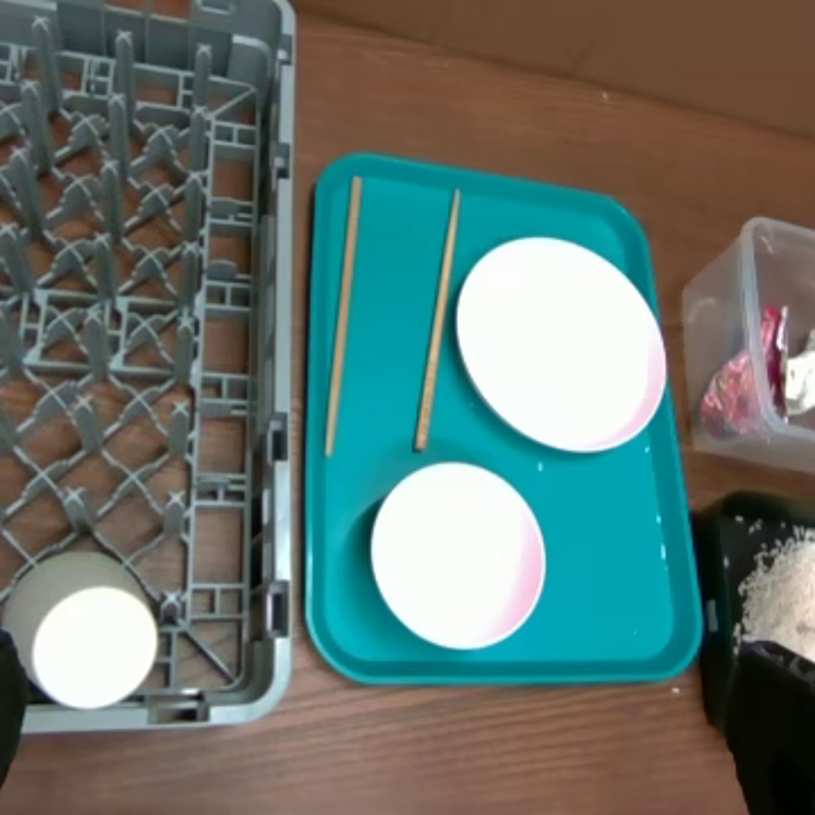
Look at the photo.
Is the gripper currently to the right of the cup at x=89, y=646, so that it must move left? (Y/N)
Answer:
Y
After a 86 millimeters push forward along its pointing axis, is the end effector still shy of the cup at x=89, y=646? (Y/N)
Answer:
Y
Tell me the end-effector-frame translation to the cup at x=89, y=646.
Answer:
135 millimeters left, 178 millimeters down, 187 millimeters forward
